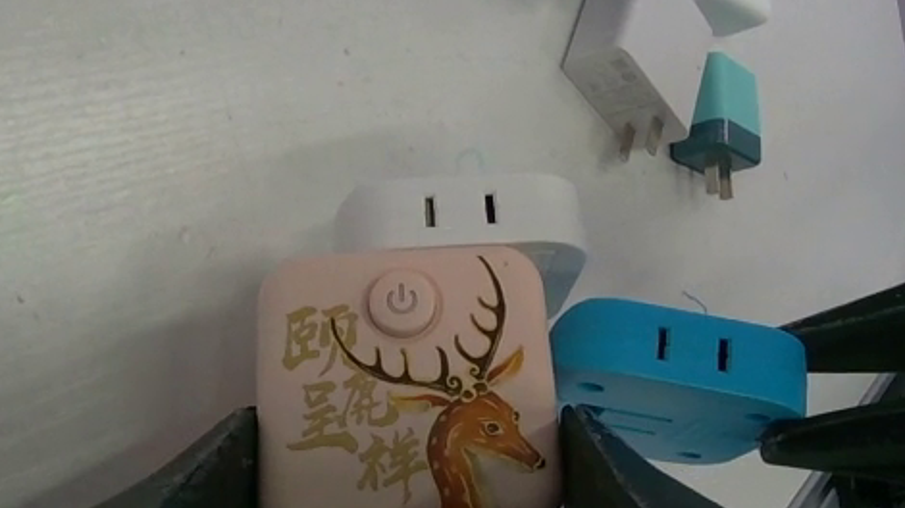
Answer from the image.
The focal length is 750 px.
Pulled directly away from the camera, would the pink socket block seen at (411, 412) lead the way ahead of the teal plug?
No.
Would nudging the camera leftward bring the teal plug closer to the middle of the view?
No.
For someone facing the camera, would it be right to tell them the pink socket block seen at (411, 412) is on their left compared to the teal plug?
No.
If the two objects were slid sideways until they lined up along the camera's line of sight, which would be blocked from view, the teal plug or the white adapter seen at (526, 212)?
The teal plug.
